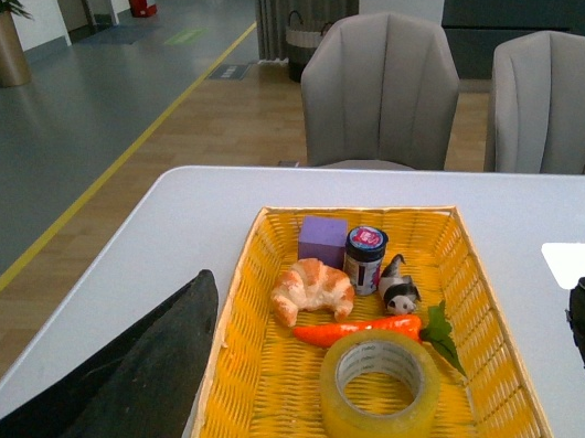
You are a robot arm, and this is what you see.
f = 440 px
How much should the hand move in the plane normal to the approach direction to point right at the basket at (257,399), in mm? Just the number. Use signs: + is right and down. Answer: -97, 313
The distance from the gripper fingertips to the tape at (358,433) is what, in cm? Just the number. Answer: 31.3
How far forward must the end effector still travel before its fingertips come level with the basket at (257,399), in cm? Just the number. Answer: 19.1
